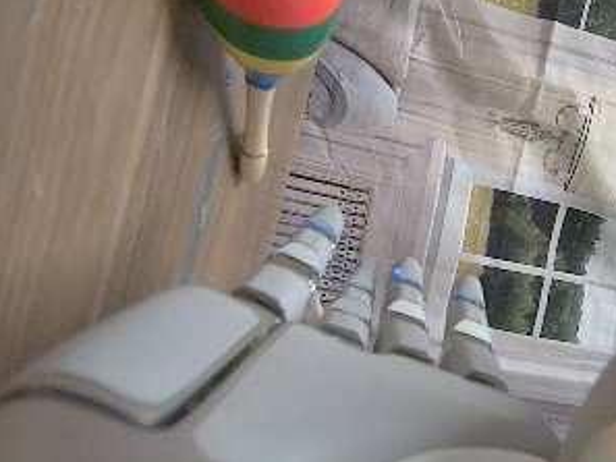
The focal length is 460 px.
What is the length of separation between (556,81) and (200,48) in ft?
1.40

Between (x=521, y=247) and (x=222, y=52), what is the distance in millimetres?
428

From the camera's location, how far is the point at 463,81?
20.57 inches

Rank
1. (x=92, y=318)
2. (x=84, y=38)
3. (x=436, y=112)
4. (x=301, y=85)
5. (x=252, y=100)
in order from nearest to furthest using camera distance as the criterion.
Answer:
(x=84, y=38)
(x=92, y=318)
(x=252, y=100)
(x=301, y=85)
(x=436, y=112)

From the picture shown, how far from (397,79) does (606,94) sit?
0.816 feet

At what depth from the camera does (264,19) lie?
0.600 ft

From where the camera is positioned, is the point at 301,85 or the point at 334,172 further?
the point at 334,172

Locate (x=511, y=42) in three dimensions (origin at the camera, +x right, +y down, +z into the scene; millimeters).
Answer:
(231, -201, 493)

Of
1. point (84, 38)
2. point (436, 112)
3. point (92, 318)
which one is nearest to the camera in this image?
point (84, 38)

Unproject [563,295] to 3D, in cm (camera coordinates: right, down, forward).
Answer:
(33.0, 7.8, 53.8)

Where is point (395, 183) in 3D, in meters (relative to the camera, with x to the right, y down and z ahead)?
(0.105, -0.052, 0.543)

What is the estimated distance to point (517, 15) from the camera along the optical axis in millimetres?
489

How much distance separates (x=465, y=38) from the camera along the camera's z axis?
0.51 metres

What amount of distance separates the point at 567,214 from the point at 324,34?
1.508ft

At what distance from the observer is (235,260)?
15.47 inches

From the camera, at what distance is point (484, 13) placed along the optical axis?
0.50m

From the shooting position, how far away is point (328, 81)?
1.776ft

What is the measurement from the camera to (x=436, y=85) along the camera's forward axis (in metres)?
0.53

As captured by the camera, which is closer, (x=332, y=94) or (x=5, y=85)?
(x=5, y=85)

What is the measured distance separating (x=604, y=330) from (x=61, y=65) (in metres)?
0.63

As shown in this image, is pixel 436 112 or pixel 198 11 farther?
pixel 436 112

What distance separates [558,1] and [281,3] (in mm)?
445

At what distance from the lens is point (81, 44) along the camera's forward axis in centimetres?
15.4
